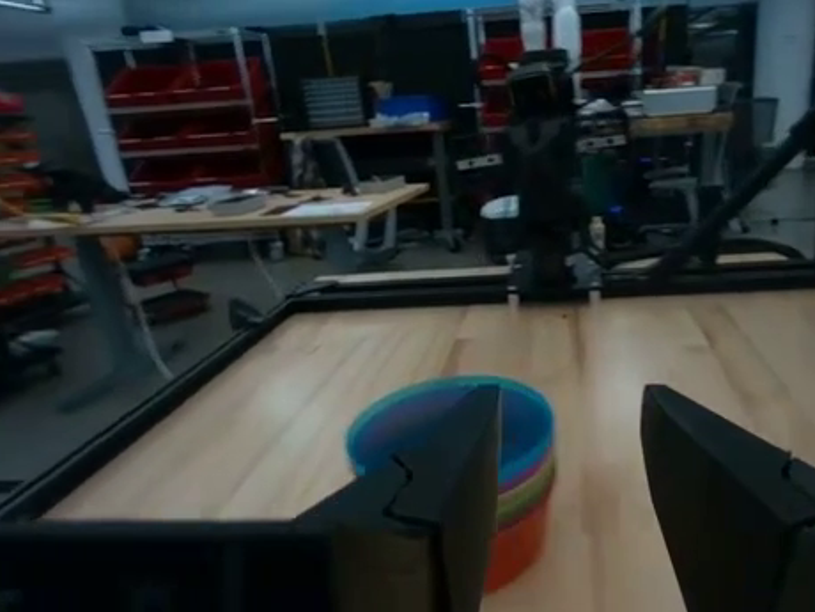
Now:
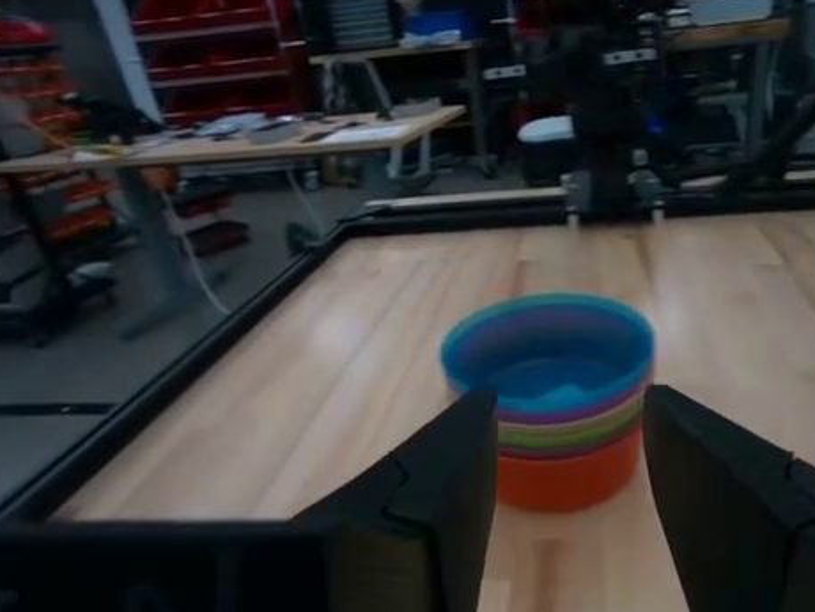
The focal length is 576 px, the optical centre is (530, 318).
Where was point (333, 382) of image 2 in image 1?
[253, 462]
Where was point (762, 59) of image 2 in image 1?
[709, 148]
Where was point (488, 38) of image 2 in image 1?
[455, 120]
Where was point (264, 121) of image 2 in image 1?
[230, 193]
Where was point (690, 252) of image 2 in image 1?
[621, 332]
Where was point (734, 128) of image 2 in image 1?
[686, 210]
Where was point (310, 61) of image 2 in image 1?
[281, 137]
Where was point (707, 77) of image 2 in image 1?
[660, 162]
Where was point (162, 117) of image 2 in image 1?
[128, 187]
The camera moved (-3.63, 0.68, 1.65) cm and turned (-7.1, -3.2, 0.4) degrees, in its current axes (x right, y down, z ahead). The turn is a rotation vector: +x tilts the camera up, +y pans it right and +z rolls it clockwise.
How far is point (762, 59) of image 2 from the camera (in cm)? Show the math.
Same point in image 1: (709, 148)
Lens distortion: small
Without the rotation = (709, 148) rotated by (7.1, 3.2, -0.4) degrees = (753, 61)
Shift in x = 753 - 762 = -9 px, too small to triangulate
Depth ≈ 235.8 cm
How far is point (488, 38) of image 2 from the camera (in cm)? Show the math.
Same point in image 1: (455, 120)
Lens distortion: small
Without the rotation = (455, 120) rotated by (7.1, 3.2, -0.4) degrees = (483, 38)
Shift in x = 483 - 488 = -5 px, too small to triangulate
Depth ≈ 416.8 cm
